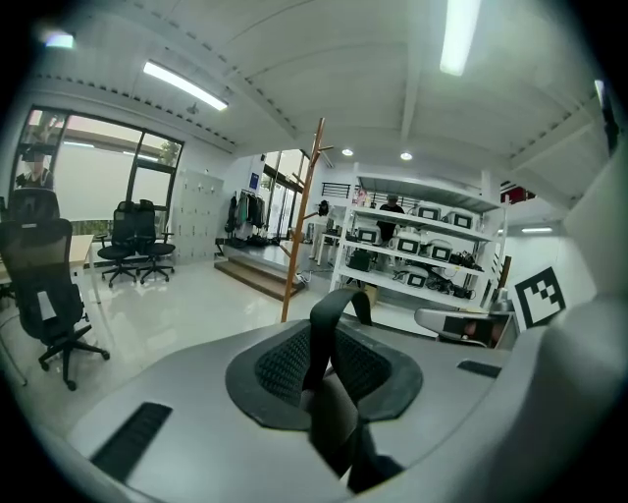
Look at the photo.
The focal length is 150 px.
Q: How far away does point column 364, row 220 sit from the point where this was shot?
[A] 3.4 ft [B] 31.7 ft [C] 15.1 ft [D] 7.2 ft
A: D
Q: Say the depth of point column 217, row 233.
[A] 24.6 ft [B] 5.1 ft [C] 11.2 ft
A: C
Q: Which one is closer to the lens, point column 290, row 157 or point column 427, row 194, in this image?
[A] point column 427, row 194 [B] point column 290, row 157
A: A
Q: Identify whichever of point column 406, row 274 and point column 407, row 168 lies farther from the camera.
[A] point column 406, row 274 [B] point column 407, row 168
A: B
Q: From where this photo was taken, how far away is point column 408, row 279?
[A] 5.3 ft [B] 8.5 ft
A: A
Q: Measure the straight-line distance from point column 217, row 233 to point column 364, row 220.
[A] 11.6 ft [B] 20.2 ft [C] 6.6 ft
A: A
